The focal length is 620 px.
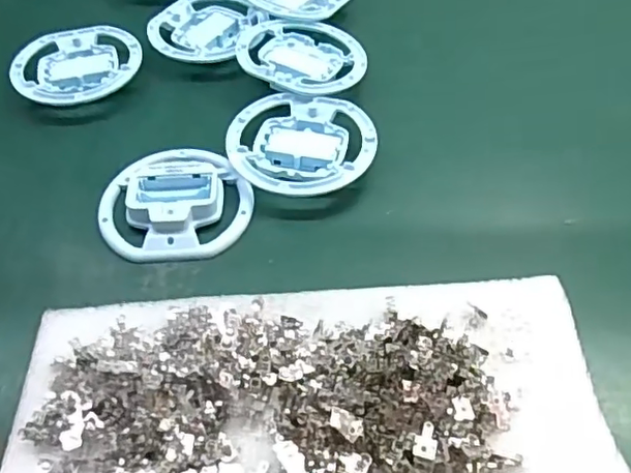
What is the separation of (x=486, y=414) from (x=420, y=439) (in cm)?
4.3

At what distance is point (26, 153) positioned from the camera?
1.527ft

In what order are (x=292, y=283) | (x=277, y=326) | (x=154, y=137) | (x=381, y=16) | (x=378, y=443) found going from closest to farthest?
(x=378, y=443) → (x=277, y=326) → (x=292, y=283) → (x=154, y=137) → (x=381, y=16)

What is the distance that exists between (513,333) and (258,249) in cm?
16.3

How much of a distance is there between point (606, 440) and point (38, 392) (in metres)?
0.296

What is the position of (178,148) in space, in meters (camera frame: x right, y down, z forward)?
(-0.107, -0.069, 0.475)

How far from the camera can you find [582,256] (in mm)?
411

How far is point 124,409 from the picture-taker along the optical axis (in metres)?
0.317

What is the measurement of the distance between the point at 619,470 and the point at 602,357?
0.066 m

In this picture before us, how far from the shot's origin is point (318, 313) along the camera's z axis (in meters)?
0.360

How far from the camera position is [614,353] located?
362 mm

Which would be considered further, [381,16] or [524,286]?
[381,16]

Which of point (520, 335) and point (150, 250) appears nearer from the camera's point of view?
point (520, 335)

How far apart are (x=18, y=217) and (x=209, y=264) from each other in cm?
14.5

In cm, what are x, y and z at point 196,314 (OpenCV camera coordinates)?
(-7.0, 4.5, 35.9)

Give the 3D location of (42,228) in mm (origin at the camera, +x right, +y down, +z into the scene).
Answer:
(-188, -6, 417)

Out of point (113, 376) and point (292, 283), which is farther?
point (292, 283)

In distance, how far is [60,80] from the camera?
1.674ft

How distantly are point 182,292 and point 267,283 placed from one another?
0.173 feet

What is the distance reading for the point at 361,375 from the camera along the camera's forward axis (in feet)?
1.030

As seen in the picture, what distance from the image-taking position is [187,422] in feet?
1.037

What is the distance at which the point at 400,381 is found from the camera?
1.027 ft

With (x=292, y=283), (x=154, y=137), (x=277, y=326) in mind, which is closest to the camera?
(x=277, y=326)
